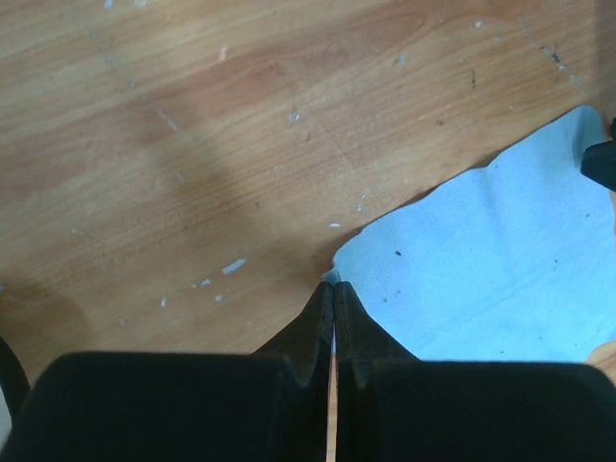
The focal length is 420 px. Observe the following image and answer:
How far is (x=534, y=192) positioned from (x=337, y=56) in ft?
0.325

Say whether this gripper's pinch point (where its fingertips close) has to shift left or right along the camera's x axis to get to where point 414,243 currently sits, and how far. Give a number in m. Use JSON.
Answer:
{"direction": "right", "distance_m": 0.031}

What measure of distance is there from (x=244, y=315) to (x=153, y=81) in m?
0.083

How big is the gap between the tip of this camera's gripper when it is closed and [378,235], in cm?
2.6

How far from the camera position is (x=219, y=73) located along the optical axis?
4.84 inches

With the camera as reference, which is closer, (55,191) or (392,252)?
(55,191)

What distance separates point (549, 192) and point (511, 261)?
0.033 metres

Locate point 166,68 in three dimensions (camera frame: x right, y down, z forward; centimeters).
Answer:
(-3.9, -4.6, 12.0)

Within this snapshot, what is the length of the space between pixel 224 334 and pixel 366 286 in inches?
2.21

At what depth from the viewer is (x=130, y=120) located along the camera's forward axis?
0.401ft

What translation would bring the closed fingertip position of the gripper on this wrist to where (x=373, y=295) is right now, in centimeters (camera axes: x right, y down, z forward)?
(1.6, 0.6, 1.5)

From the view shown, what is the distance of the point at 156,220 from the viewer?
13.4 centimetres

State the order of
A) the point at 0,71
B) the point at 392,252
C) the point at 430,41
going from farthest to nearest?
the point at 392,252, the point at 430,41, the point at 0,71

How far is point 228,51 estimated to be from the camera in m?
0.121

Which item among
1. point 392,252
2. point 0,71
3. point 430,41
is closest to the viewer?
point 0,71

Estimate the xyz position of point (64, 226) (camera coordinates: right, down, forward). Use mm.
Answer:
(-73, -1, 129)

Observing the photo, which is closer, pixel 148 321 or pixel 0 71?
pixel 0 71

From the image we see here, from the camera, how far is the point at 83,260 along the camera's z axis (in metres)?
0.134

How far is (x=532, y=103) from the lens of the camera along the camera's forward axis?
150 mm

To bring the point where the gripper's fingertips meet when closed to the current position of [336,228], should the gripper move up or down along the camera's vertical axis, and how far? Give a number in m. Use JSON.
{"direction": "up", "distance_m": 0.021}

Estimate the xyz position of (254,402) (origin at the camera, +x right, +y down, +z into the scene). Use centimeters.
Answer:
(-0.4, 1.3, 3.2)

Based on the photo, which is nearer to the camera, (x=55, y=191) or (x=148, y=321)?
(x=55, y=191)

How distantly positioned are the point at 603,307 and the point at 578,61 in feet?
0.414

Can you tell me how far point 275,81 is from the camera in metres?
0.127

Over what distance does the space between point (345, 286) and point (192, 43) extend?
85 millimetres

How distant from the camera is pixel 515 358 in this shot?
0.649ft

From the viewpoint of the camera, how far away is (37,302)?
0.444ft
